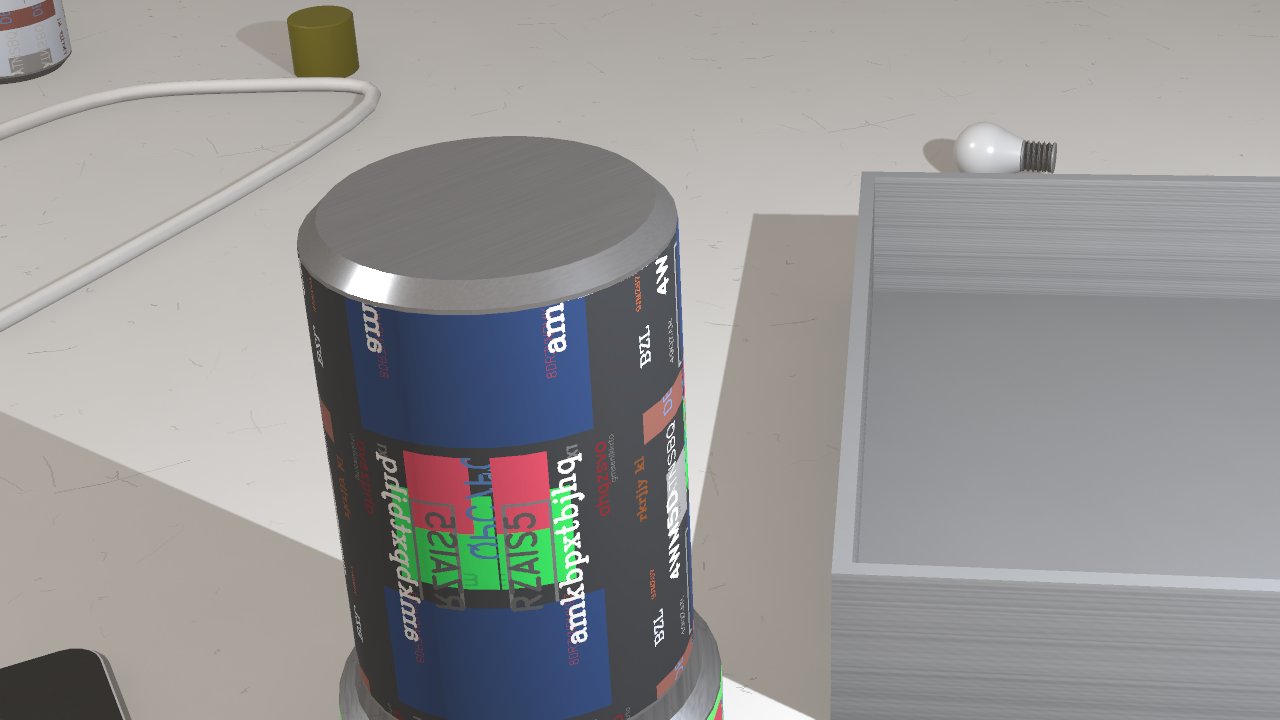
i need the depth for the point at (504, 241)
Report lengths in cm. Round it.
36
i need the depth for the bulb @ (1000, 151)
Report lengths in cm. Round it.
70
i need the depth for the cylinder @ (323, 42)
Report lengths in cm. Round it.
83
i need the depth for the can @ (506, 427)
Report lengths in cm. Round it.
35
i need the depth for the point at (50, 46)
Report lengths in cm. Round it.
86
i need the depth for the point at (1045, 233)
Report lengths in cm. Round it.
62
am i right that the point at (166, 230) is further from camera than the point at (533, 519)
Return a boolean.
True
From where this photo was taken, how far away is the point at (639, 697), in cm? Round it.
40
